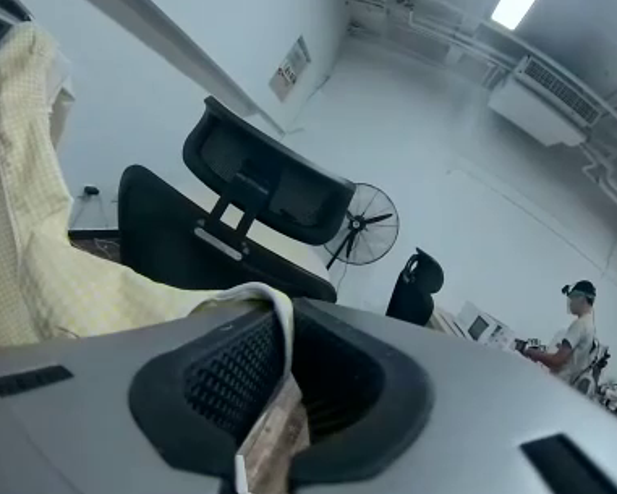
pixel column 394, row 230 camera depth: 91in
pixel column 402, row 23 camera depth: 70in
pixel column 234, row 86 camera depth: 64in
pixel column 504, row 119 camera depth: 85in
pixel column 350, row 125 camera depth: 99in
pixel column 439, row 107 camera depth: 90in
